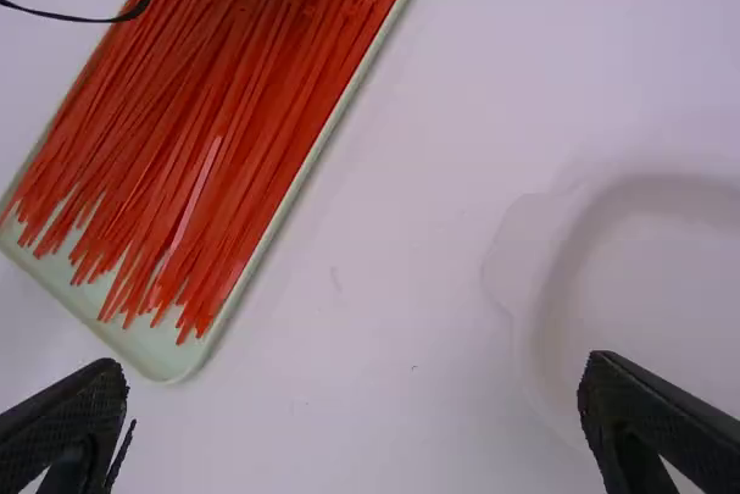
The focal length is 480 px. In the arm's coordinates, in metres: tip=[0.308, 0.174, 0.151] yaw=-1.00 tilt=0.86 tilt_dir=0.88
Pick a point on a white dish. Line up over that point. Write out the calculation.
White dish: at (152, 353)
Going straight down, the gripper lands at: (470, 380)
Error right in the image: about -0.213 m
Error up in the image: about 0.019 m
Image right, in the arm's axes = (cos(yaw), sin(yaw)) = (cos(-1.00), sin(-1.00)) = (0.540, -0.841)
Image up, in the arm's axes = (-sin(yaw), cos(yaw)) = (0.841, 0.540)
Move = error right * image right + error up * image up = -0.213 * (0.540, -0.841) + 0.019 * (0.841, 0.540) = (-0.099, 0.189) m
Goal = tip + move = (0.308, 0.174) + (-0.099, 0.189) = (0.209, 0.363) m
Distance to move = sqrt((-0.099)^2 + 0.189^2) = 0.213 m
Already lined up (within 0.02 m)? 0.213 >= 0.02, so no
